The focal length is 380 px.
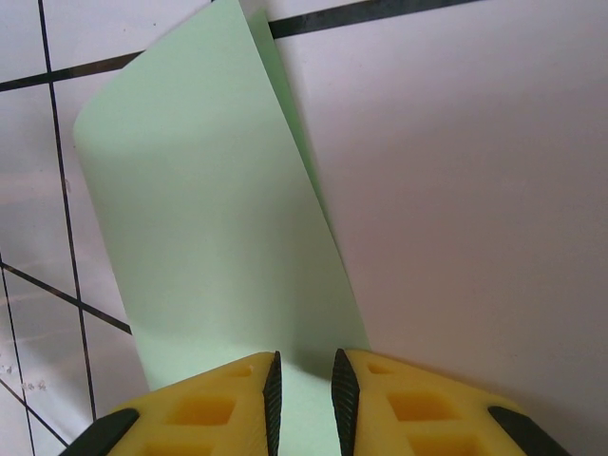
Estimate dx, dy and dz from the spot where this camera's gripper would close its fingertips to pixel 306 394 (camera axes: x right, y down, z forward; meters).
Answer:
(-0.001, 0.010, 0.008)

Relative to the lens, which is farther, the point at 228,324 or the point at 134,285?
the point at 134,285

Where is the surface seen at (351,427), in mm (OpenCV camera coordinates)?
(10, 41, 78)

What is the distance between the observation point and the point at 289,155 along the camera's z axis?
0.295 feet

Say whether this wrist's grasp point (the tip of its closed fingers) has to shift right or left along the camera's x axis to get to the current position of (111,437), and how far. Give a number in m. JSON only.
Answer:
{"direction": "left", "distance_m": 0.032}

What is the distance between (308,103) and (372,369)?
0.197 ft

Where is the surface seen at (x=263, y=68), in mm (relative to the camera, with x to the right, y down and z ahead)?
(-10, -39, 90)

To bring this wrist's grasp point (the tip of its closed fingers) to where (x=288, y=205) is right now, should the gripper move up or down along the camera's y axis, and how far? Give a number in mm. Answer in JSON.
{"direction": "up", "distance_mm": 41}

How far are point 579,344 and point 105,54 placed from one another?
154mm

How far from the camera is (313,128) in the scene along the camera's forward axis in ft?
0.280

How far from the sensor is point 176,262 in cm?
12.3

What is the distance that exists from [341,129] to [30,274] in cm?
20.5

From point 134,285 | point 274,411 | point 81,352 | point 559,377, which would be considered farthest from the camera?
point 81,352

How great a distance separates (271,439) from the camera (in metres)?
0.086

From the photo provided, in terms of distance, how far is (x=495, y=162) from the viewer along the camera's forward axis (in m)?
0.066

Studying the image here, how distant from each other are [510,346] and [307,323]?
0.045m

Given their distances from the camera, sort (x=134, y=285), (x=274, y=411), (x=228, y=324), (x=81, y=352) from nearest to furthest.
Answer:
(x=274, y=411)
(x=228, y=324)
(x=134, y=285)
(x=81, y=352)

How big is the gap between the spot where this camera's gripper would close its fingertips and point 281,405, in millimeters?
19

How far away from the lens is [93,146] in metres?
0.142

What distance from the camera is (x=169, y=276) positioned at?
0.127 meters

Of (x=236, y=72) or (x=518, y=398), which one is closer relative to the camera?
(x=518, y=398)

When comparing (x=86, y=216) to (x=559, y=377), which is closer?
(x=559, y=377)

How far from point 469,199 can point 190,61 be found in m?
0.082

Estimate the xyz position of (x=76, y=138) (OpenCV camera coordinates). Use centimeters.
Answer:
(-9.1, -3.7, 14.9)

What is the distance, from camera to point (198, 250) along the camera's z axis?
11.4cm

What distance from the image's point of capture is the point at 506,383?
0.233 feet

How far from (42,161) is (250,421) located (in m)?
0.168
